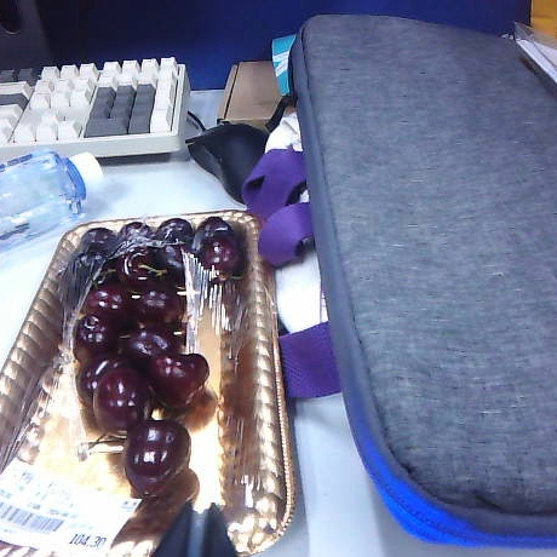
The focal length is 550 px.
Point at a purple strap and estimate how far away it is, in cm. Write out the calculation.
Position in the image: (304, 361)
Edges: (302, 331), (315, 398)
Apparent size = √((315 - 302)² + (398 - 331)²) = 68 px
True size ≈ 3.3 cm
Distance = focal length × true size / apparent size = 550 × 3.3 / 68 = 26.7 cm
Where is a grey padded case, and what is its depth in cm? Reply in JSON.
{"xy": [468, 259], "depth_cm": 24.3}
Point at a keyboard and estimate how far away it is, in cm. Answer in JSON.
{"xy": [15, 102], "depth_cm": 51.9}
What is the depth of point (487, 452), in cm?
16.9
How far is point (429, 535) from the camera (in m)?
0.17
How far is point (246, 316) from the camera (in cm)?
30.6
